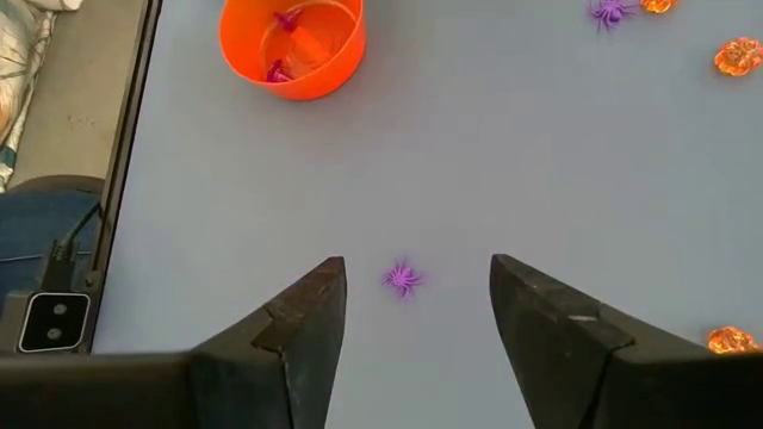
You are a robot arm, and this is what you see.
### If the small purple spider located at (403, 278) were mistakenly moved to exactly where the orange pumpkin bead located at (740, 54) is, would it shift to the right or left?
Right

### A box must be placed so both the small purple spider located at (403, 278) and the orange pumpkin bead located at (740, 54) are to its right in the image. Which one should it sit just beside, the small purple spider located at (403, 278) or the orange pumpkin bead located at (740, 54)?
The small purple spider

